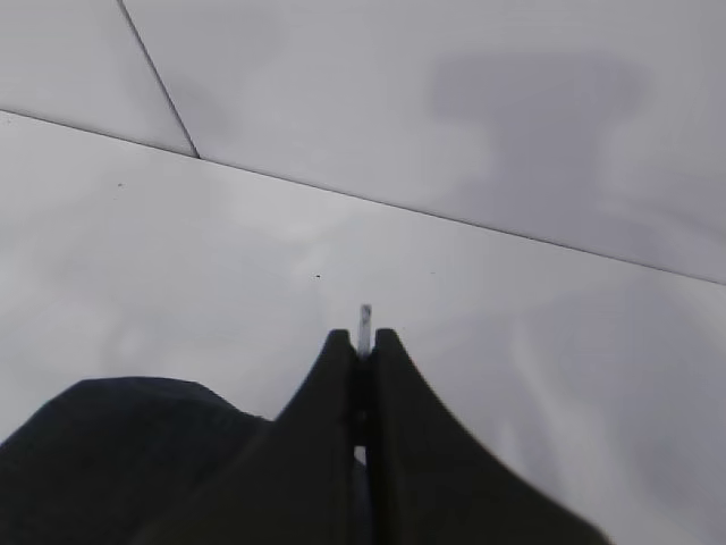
Input: Which is nearest the camera out of the surface at (651,192) and the surface at (210,196)? Answer in a sentence.
Output: Out of the surface at (651,192) and the surface at (210,196), closest to the camera is the surface at (651,192).
Input: Let me know whether the surface at (710,160) is farther from the camera than 60 cm. True or false?
Output: false
Input: The surface at (529,246) vs the surface at (335,51), which is nearer the lens? Answer in a sentence.
Output: In this photo, of the surface at (529,246) and the surface at (335,51), the one closer to the camera is the surface at (335,51).
Input: depth from camera for the surface at (572,237)
Give it in cm. A rough figure will do. Answer in a sentence.
Output: The estimated depth of the surface at (572,237) from the camera is 34 cm.
